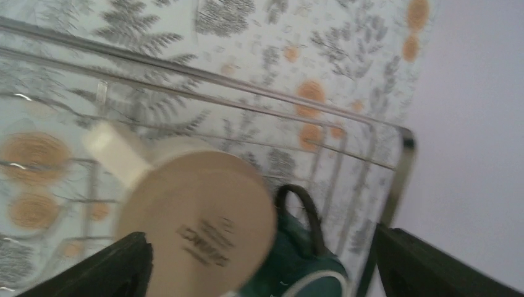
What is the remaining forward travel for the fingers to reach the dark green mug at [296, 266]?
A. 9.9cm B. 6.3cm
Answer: B
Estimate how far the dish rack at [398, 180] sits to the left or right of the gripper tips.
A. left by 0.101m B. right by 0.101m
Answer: B
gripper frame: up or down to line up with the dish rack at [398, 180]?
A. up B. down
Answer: B
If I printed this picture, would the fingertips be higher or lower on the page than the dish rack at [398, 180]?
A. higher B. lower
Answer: B
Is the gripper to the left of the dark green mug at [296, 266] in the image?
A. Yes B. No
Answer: A
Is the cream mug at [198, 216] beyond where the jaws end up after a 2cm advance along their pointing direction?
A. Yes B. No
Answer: A
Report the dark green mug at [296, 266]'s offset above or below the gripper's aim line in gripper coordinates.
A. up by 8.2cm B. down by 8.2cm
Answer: B
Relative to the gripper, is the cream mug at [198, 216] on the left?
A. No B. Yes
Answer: B
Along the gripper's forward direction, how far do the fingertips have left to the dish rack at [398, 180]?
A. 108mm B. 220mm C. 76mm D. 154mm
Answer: A
